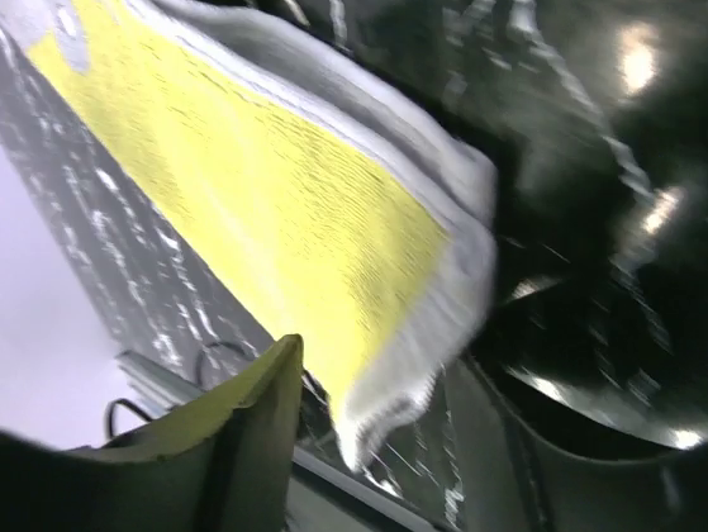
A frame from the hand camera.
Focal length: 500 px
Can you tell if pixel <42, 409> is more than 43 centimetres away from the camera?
Yes.
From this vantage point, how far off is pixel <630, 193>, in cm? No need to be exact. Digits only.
9
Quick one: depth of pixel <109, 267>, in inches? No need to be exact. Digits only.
18
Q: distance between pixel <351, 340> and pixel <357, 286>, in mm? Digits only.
24
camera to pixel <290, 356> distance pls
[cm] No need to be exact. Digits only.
13
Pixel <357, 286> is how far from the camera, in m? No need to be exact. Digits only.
0.15
